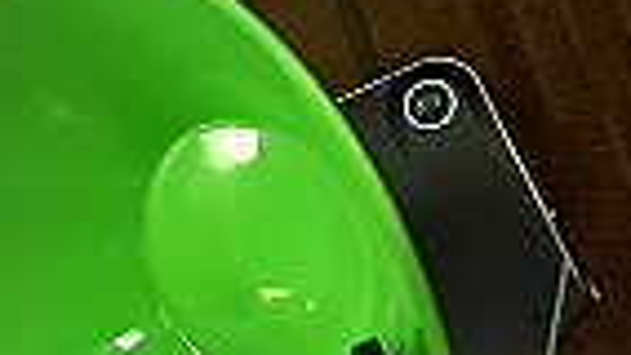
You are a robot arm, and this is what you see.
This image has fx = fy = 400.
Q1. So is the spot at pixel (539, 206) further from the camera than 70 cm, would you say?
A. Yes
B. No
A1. B

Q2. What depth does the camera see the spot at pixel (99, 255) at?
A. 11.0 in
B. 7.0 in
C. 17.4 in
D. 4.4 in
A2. B

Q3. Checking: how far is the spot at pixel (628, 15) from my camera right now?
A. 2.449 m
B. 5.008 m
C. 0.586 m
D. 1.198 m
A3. C

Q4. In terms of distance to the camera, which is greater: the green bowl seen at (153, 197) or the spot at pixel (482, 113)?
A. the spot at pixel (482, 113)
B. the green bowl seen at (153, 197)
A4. A

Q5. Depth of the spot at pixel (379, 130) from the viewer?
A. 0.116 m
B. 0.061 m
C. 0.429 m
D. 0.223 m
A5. C

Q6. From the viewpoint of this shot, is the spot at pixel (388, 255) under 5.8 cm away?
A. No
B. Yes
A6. A

